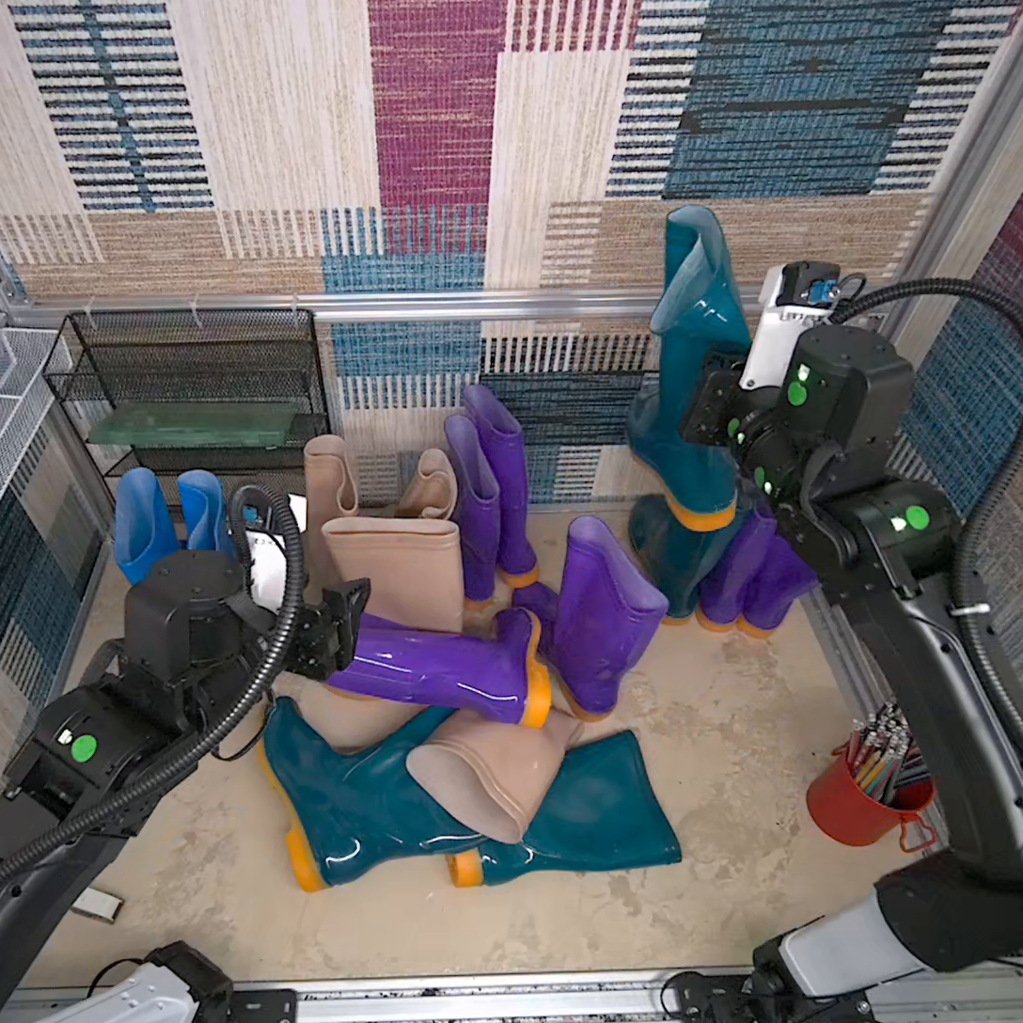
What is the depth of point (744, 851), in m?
0.866
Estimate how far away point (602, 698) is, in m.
0.948
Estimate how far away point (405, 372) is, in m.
1.074
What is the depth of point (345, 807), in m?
0.829
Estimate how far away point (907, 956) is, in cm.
50.6
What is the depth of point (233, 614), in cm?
43.7
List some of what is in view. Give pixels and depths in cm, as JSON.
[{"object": "black wire shelf rack", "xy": [237, 396], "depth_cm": 109.5}, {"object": "green pad on shelf", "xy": [141, 423], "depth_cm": 100.0}, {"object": "red pencil bucket", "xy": [833, 793], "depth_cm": 91.6}]
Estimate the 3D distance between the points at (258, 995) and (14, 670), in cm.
54.7
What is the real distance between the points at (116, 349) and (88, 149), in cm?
26.8
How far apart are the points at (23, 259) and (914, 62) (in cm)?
106.3
